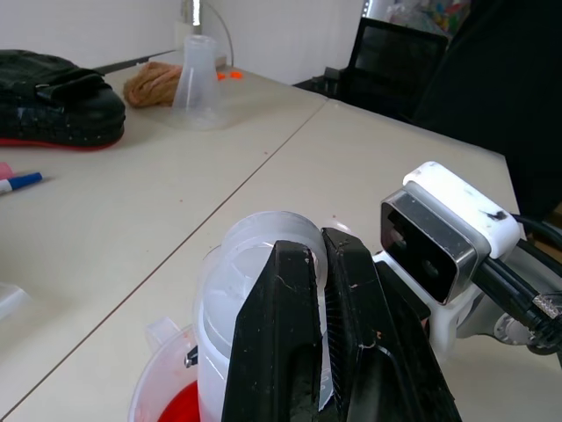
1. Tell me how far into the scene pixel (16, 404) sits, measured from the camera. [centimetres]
22.2 centimetres
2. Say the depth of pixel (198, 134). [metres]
0.549 metres
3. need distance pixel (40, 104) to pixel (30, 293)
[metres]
0.251 metres
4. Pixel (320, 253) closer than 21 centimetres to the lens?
Yes
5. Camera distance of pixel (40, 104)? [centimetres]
41.5 centimetres
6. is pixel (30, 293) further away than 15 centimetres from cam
Yes
